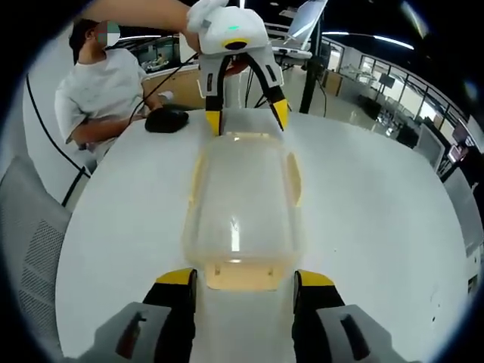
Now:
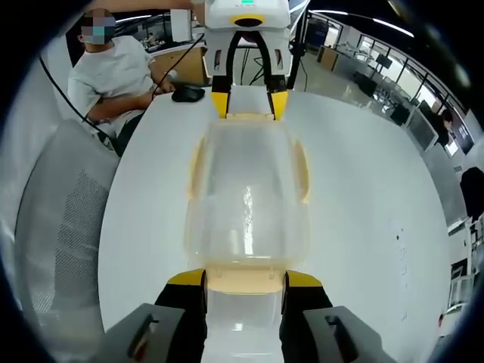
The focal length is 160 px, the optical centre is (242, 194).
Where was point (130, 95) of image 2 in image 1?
[117, 118]
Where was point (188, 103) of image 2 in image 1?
[164, 134]
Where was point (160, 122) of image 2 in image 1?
[121, 163]
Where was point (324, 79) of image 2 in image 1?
[330, 105]
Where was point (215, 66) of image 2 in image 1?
moved
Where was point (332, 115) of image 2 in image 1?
[368, 152]
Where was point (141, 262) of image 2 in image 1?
out of view
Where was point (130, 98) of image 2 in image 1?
[116, 121]
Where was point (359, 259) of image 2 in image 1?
out of view
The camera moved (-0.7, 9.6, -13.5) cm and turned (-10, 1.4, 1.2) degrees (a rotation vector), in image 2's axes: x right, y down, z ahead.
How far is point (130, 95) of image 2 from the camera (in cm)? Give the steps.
Match in image 1: (117, 118)
Lens distortion: too large to triangulate
Estimated depth ≈ 50.2 cm
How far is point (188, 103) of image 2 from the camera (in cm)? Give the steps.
Match in image 1: (164, 134)
Lens distortion: too large to triangulate
Estimated depth ≈ 35.9 cm
